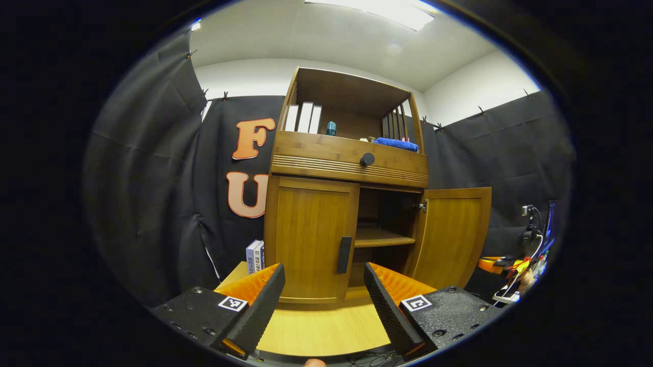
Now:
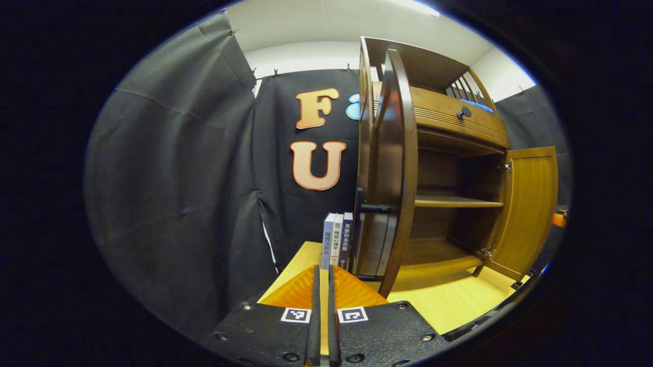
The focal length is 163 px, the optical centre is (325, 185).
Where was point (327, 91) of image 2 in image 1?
[264, 121]
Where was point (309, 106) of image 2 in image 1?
[246, 137]
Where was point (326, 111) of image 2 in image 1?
[260, 142]
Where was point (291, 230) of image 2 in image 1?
[230, 249]
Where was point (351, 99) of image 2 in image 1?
hidden
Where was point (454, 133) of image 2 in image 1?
[352, 180]
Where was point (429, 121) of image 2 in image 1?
[322, 171]
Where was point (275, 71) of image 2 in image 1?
[225, 94]
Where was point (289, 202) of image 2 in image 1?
[226, 225]
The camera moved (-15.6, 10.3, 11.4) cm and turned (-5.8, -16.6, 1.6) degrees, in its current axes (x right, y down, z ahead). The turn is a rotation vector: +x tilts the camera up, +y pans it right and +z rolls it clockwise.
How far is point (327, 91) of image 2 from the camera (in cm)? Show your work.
Match in image 1: (264, 121)
Lens distortion: too large to triangulate
Depth ≈ 96.3 cm
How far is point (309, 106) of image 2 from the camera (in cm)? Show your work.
Match in image 1: (246, 137)
Lens distortion: too large to triangulate
Depth ≈ 97.9 cm
